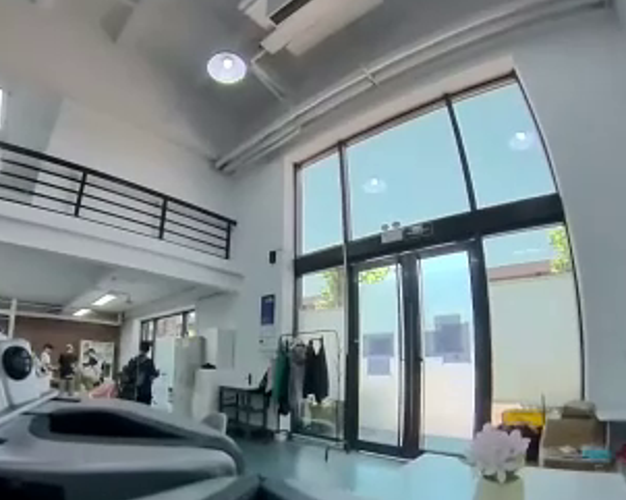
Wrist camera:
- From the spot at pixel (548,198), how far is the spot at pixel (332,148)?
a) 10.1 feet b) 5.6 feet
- a
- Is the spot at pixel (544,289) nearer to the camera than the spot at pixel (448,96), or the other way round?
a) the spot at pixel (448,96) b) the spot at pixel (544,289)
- b
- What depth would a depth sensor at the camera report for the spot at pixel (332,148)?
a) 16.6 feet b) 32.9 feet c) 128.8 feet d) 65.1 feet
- a
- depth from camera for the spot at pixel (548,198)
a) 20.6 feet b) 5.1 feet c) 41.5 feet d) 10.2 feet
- d
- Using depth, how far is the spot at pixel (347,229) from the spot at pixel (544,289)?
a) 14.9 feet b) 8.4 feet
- b
